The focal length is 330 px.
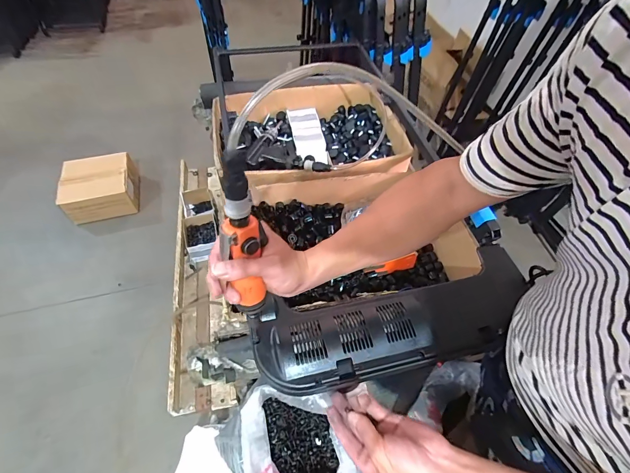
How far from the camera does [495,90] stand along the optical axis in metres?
2.12

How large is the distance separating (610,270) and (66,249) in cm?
214.4

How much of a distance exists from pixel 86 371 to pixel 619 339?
1.52 metres

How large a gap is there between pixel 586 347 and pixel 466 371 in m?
0.54

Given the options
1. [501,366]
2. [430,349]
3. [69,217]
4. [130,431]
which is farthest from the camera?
[69,217]

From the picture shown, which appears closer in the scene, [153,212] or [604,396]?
[604,396]

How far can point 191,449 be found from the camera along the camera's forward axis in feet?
2.88

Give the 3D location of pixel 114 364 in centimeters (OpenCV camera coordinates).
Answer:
(-75.4, 47.9, 124.1)

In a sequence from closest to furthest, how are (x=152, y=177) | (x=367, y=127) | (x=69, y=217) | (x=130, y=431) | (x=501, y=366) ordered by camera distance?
(x=501, y=366), (x=367, y=127), (x=130, y=431), (x=69, y=217), (x=152, y=177)

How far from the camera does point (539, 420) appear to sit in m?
0.41

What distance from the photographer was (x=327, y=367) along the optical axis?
1.550 feet

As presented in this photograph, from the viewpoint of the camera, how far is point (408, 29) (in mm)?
1249

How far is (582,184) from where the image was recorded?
28.0cm

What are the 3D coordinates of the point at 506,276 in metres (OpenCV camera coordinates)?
(0.344, 0.071, 0.594)

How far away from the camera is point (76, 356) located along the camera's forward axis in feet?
4.52

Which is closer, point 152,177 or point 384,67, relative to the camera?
point 384,67

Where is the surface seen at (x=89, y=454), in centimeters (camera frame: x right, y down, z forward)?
(-79.1, 76.7, 116.0)

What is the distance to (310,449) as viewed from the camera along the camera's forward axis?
576 mm

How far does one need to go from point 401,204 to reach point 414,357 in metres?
0.24

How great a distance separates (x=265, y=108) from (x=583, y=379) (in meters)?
0.98

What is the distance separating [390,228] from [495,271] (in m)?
0.30

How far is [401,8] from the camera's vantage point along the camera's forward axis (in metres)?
1.18
